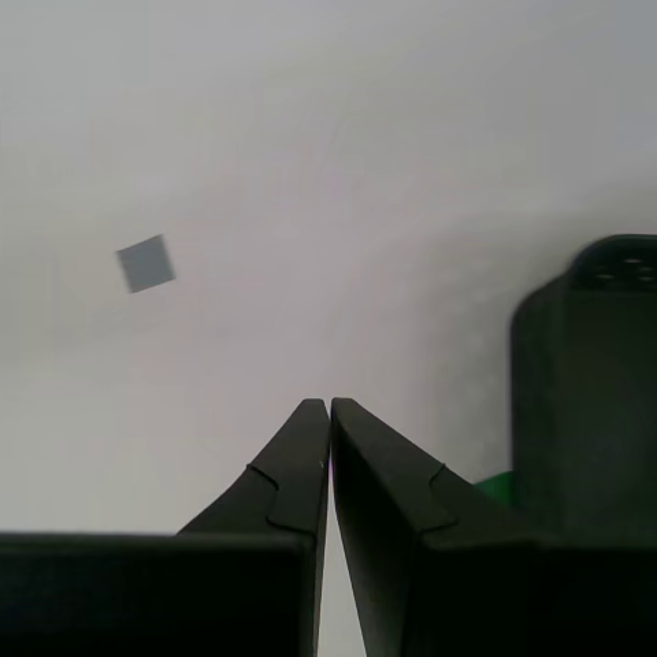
How wide is the grey square at pixel column 144, row 260 from the gripper's point of view?

Approximately 2.2 centimeters.

Camera-to-grey square at pixel column 144, row 260 range?

Approximately 26.0 centimeters.

